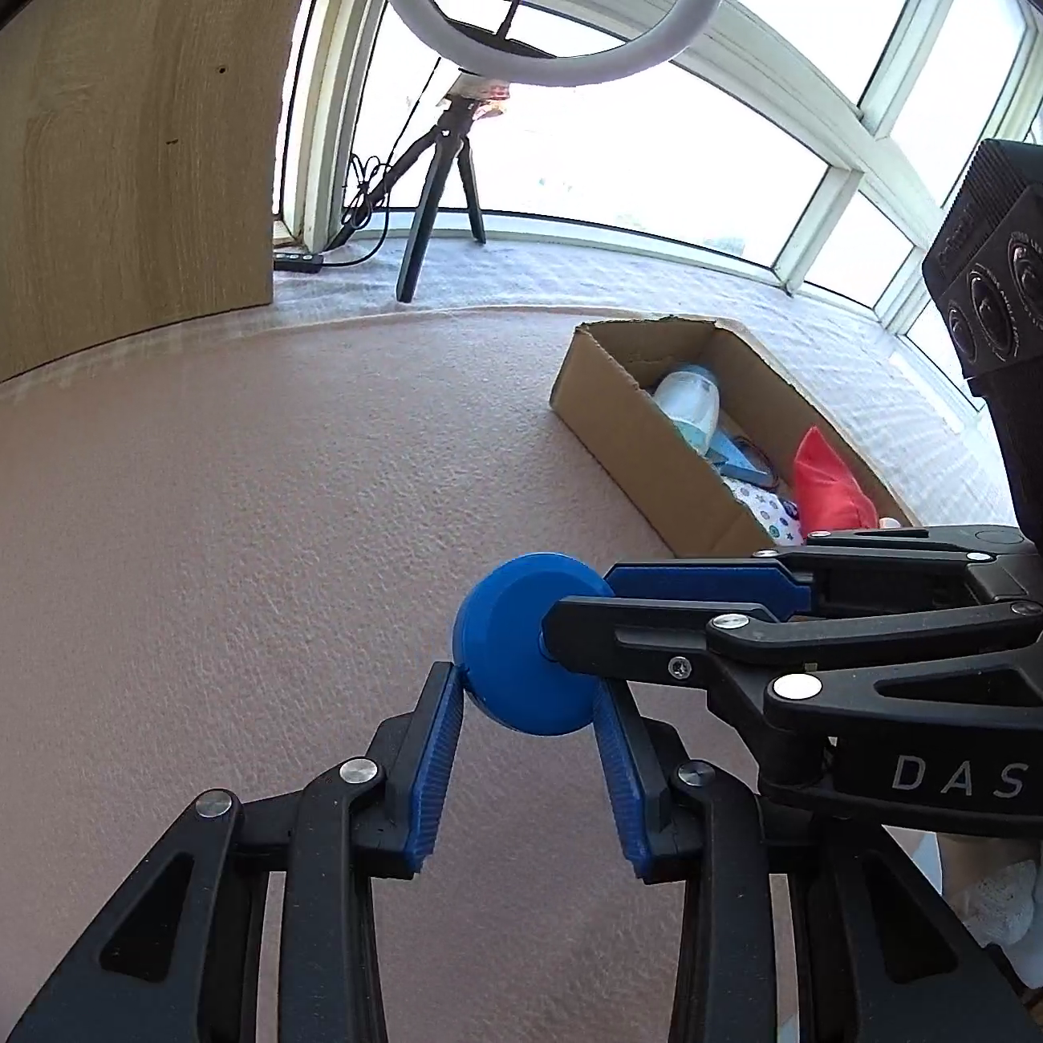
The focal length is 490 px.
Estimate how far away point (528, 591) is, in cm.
12.3
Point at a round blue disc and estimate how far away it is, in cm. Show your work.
Pixel: (517, 686)
Edges: (515, 729), (541, 554)
Apparent size = √((541 − 515)² + (729 − 554)²) = 177 px
True size ≈ 4.5 cm
Depth = focal length × true size / apparent size = 490 × 4.5 / 177 = 12.5 cm
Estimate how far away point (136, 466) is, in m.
0.21
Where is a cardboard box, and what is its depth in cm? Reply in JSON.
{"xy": [602, 399], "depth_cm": 28.1}
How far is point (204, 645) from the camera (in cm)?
17.6
